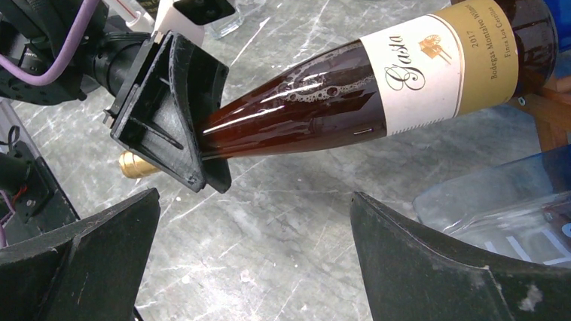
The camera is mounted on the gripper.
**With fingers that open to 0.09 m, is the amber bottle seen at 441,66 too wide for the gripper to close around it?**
No.

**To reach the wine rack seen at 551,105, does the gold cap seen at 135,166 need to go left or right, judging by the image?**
Right.

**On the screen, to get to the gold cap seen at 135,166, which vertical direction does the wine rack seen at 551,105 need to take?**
Down.

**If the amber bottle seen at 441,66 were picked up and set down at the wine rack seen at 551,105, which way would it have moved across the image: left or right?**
Right.

